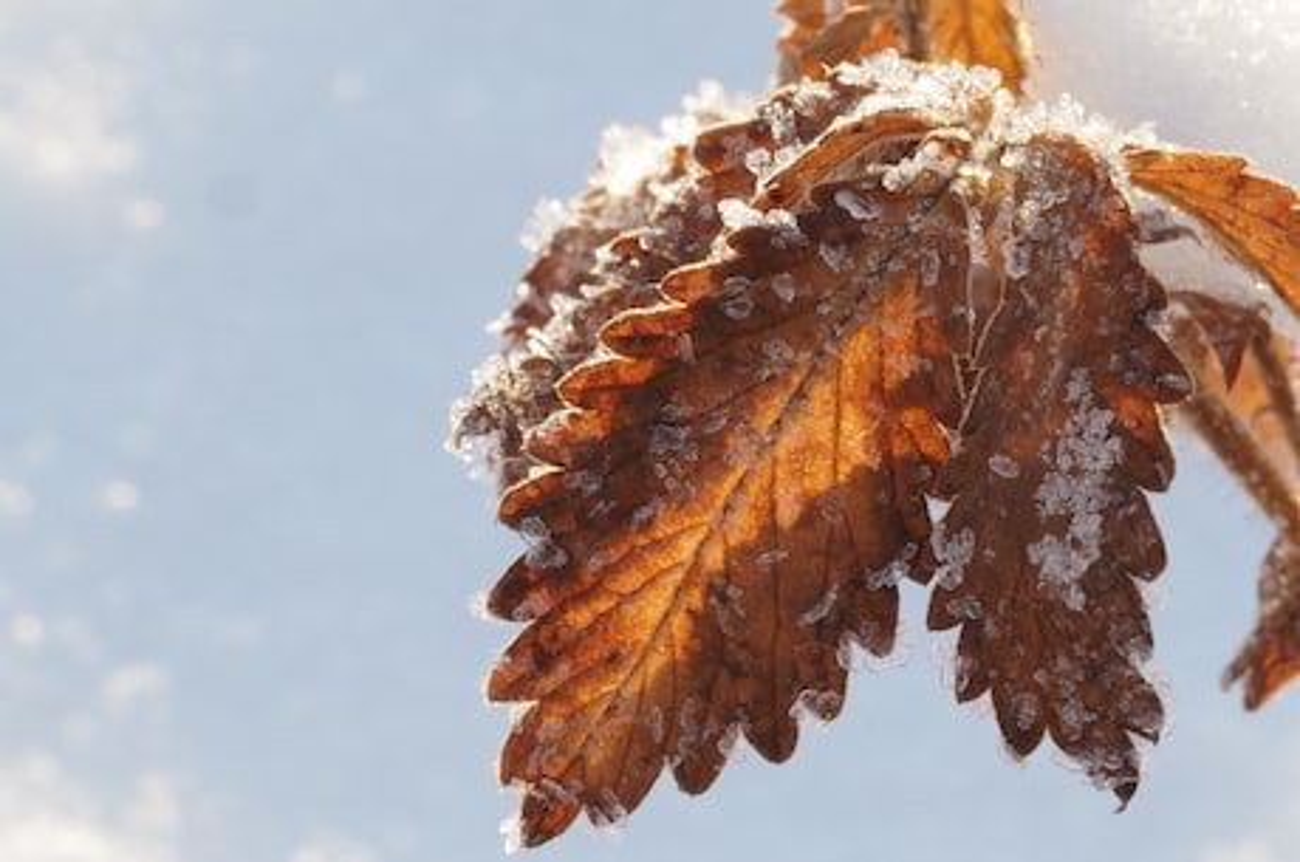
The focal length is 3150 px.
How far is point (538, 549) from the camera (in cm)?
17.4
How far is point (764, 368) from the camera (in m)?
0.17
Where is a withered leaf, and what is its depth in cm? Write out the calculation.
Position in the image: (727, 501)
Edge pixels: (535, 840), (919, 190)
Size in pixels = √((919 - 535)² + (840 - 190)²) = 755 px
Actual size ≈ 4.2 cm
Depth = focal length × actual size / size in pixels = 3150 × 4.2 / 755 = 17.5 cm
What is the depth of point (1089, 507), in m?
0.18
